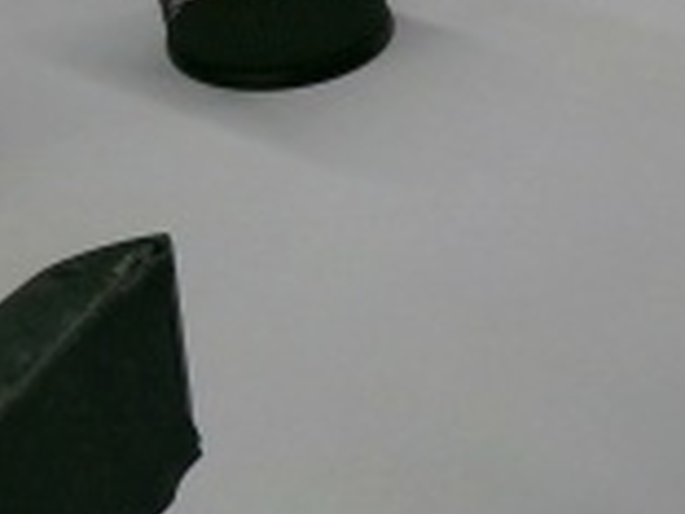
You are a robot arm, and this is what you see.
Checking: how far is the point at (147, 6) from my camera right now in inches? Just the number. 15.5
Determine whether the point at (199, 129) or the point at (472, 221) is closer to the camera. point at (472, 221)
Work out how far the point at (564, 336) is from the camera's viewpoint. Give it in inches. Just the number. 8.9
What's the depth of the point at (217, 467) in this frame in inches? Just the number. 8.3
